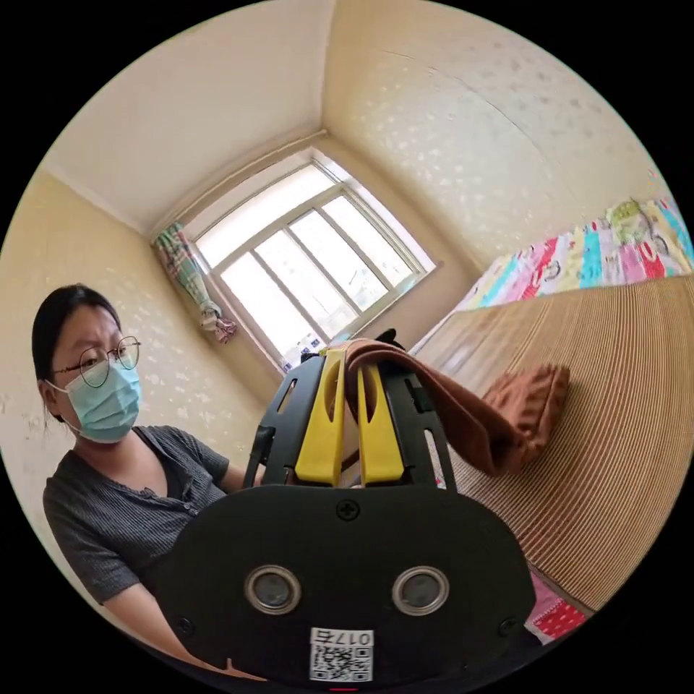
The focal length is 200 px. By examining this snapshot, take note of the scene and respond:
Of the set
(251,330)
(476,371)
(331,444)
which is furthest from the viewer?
(251,330)

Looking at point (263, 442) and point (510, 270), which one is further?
point (510, 270)

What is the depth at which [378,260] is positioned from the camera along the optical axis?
188.4 cm

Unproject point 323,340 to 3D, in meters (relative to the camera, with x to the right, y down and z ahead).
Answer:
(-0.216, -0.133, 1.812)

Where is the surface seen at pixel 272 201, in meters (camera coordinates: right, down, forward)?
(-0.807, -1.669, 1.730)

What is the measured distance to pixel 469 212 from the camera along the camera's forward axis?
130.1cm

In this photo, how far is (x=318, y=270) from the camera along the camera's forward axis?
1.802 metres

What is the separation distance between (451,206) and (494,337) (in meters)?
1.484

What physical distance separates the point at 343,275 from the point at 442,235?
115.9 cm

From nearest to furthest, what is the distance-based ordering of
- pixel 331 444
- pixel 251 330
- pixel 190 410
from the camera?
1. pixel 331 444
2. pixel 190 410
3. pixel 251 330

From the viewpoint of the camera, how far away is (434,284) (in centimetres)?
176.6

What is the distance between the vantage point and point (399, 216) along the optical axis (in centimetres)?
177.6

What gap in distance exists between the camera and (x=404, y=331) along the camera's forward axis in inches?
69.00

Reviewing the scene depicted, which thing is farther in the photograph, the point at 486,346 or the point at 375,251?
the point at 375,251

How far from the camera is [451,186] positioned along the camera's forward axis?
1.241 m

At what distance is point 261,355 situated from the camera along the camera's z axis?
1699 mm

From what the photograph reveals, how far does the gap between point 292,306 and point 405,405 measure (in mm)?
1843

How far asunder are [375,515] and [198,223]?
2.718m

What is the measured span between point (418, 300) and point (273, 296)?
4.435 ft

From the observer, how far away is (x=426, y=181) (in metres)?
1.405

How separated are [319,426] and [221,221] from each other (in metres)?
2.586

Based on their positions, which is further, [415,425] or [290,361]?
[290,361]

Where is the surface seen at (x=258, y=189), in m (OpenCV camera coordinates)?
(-0.987, -1.837, 1.666)
